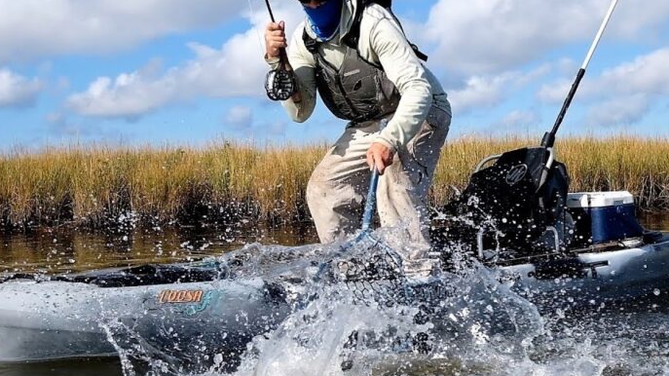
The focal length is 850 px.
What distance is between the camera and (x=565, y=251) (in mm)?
6162

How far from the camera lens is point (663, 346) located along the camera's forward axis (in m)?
4.84

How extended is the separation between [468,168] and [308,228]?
2879 mm

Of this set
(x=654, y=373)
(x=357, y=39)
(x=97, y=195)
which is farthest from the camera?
(x=97, y=195)

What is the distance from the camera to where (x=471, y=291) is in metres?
5.22

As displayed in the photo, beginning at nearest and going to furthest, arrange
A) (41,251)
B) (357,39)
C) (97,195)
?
(357,39) < (41,251) < (97,195)

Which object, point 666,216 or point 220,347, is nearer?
point 220,347

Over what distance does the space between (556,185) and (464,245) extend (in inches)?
33.9

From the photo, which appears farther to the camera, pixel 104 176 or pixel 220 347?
pixel 104 176

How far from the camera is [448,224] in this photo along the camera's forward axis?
6084 millimetres

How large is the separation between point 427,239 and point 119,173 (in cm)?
863

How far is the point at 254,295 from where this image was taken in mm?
4977

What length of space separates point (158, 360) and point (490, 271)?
85.1 inches

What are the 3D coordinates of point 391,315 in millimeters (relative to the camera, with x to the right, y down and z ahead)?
(315, 696, 4661)

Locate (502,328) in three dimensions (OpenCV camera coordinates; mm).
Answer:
(1055, 881, 5304)

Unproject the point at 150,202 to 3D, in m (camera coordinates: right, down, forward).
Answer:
(-2.70, 0.21, 12.68)

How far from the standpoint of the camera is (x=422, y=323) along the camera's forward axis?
4.85m

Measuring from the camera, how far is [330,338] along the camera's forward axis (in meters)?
4.09

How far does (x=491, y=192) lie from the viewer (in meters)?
6.13

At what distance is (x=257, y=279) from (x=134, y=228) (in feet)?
25.4

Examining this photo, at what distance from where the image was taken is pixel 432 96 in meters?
5.12

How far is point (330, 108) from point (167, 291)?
1530 millimetres

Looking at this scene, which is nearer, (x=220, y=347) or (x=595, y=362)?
(x=595, y=362)
